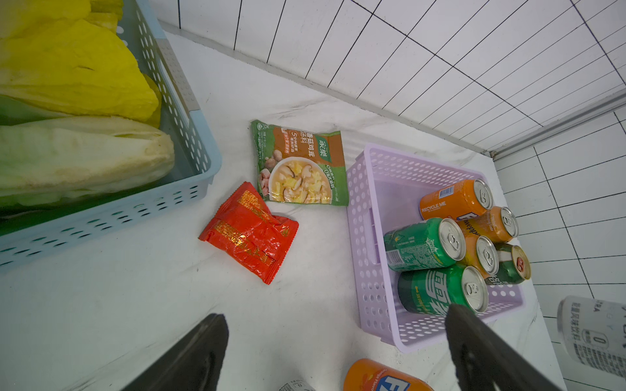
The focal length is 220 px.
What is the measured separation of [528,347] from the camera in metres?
0.52

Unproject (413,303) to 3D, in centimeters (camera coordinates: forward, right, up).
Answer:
(32.8, 13.5, -15.1)

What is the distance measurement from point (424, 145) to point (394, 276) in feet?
1.11

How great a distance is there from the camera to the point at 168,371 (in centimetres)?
6.1

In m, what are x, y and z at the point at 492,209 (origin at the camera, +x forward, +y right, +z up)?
(0.390, 0.302, -0.023)

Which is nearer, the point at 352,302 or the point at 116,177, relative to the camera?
the point at 116,177

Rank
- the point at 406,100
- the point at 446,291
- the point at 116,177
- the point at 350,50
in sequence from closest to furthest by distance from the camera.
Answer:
the point at 116,177
the point at 446,291
the point at 350,50
the point at 406,100

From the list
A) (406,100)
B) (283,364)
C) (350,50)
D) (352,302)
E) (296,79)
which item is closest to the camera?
(283,364)

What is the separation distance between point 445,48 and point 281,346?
1.720ft

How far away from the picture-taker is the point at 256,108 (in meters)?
0.35

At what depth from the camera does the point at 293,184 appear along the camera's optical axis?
32.3cm

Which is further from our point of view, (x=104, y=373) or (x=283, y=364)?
(x=283, y=364)

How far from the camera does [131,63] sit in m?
0.18

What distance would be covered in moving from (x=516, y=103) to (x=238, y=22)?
0.64 m

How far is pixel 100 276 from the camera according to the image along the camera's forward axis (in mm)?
208

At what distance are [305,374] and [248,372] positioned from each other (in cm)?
7.0

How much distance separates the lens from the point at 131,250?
0.22 m

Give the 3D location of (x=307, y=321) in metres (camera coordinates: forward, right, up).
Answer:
(0.287, -0.019, -0.154)

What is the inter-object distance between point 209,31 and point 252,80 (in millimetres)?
91

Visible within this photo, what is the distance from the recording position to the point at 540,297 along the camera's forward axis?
63.3cm

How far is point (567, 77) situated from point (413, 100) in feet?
1.06

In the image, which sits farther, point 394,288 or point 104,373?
point 394,288

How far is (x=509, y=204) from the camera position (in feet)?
2.29
